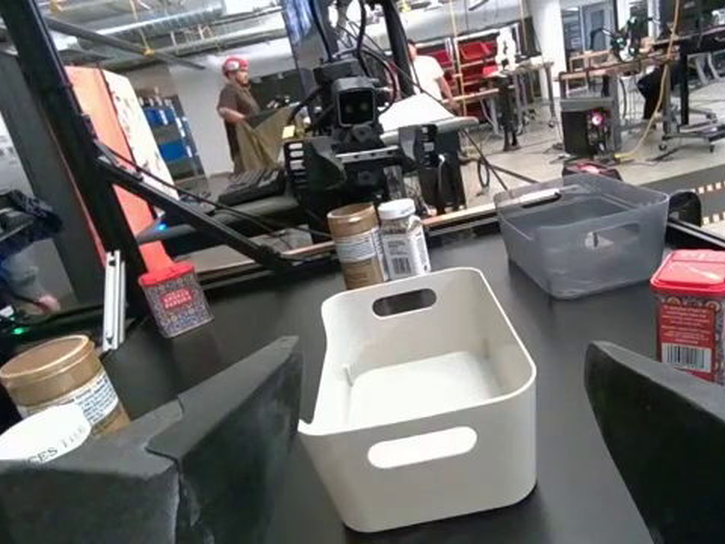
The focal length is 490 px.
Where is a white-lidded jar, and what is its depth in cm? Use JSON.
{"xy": [404, 234], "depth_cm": 58.4}
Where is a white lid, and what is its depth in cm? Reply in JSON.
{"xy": [49, 435], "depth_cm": 25.7}
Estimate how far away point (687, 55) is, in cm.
318.8
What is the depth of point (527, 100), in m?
4.22
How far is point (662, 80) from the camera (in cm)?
330.7
